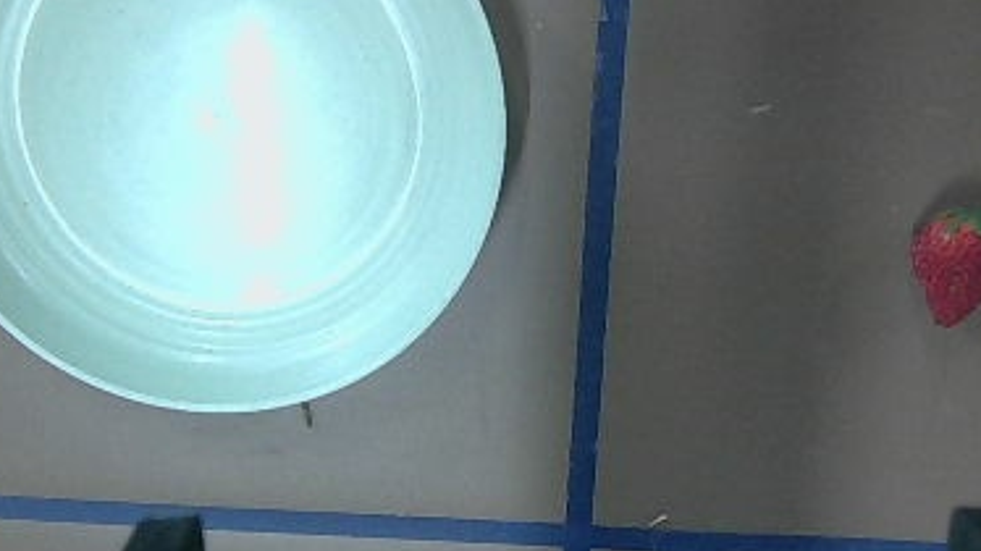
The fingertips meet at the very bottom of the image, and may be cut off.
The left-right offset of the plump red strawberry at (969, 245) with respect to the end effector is 13.9 cm to the right.
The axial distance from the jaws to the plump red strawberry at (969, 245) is 24.1 cm.
